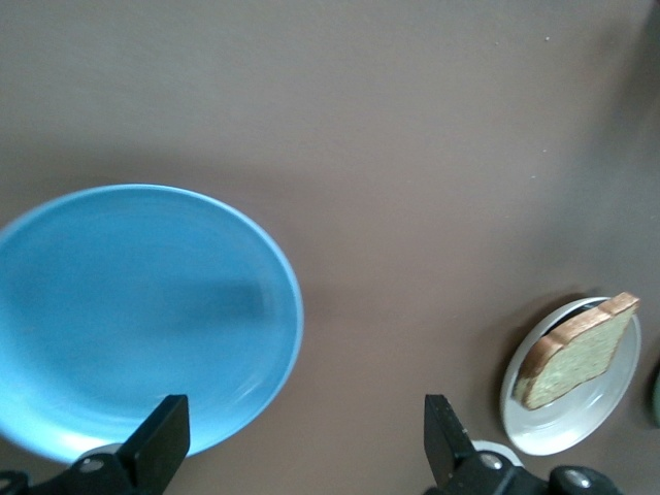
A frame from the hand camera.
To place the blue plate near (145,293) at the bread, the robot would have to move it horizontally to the right in the image.
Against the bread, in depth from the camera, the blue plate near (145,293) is closer.
